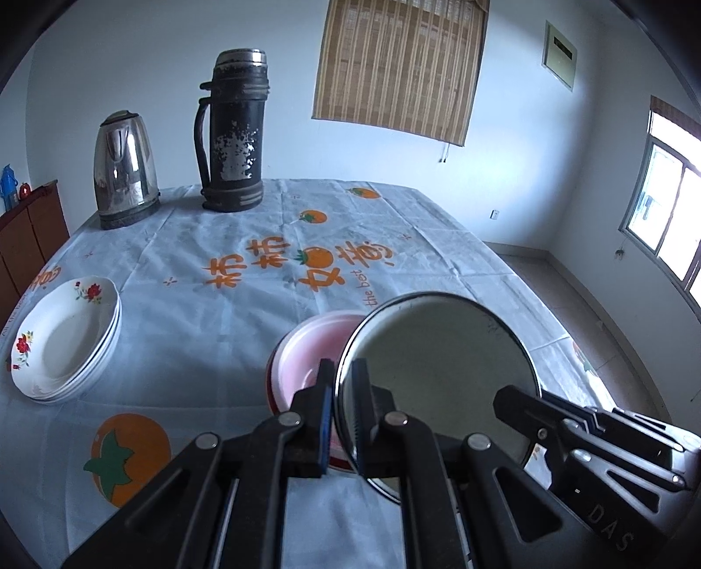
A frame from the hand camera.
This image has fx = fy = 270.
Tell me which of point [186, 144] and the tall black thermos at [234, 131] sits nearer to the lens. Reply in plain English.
The nearer to the camera, of point [186, 144] and the tall black thermos at [234, 131], is the tall black thermos at [234, 131].

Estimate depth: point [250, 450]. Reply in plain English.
The picture puts point [250, 450] at a depth of 62 millimeters.

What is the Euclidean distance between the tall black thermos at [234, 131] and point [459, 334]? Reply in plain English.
The distance of the tall black thermos at [234, 131] from point [459, 334] is about 480 millimeters.

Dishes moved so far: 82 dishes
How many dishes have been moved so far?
82 dishes

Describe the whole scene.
A black gripper is over a table covered with a pale cloth printed with orange fruit and orange characters, with a round metal-rimmed item and a pink bowl near its jaws. A stack of white dishes, a shiny metal kettle and a worn dark flask also stand on the table. The room has pale walls, a striped blind and a window on the right.

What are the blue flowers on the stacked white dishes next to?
The flowers on the white dishes are red, not blue, and they sit near the rim beside green leaves.

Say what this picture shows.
It shows a robotic gripper at a cloth-covered table with bowls, dishes, a kettle and a flask in a pale-walled room.

